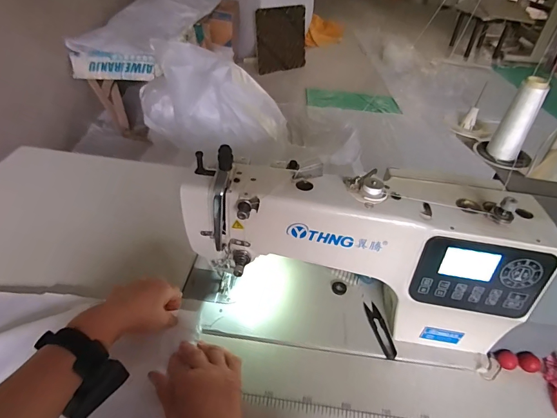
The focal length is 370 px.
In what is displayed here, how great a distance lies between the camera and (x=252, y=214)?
448mm

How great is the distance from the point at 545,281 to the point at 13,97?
88.47 inches

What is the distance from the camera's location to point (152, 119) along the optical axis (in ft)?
5.992

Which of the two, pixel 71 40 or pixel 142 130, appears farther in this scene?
pixel 142 130

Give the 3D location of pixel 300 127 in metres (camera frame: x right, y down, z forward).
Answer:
(0.166, -0.608, 2.736)

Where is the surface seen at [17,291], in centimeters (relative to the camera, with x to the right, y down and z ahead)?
(-41.3, 13.1, 58.0)

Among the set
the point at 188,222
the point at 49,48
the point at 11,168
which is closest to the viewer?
the point at 188,222

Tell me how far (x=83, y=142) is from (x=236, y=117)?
1.269 meters

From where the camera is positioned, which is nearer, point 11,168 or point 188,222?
point 188,222

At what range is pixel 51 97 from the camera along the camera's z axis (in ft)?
6.716

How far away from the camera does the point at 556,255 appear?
0.421 m

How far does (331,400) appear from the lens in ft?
1.591

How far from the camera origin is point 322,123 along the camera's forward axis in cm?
284.7

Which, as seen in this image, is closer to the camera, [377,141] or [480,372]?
[480,372]

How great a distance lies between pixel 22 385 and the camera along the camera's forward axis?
33.7cm

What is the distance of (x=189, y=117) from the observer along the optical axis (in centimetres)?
179.3

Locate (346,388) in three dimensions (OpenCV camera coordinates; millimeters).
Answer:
(92, 241, 495)

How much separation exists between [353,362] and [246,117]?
4.575 ft

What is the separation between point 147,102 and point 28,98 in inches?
27.17

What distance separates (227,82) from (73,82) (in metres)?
1.069

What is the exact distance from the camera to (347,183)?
0.464 meters

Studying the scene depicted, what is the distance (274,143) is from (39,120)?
1.366 m

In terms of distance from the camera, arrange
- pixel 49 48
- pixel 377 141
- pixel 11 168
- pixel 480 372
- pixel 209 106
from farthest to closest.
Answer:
pixel 377 141 → pixel 49 48 → pixel 209 106 → pixel 11 168 → pixel 480 372
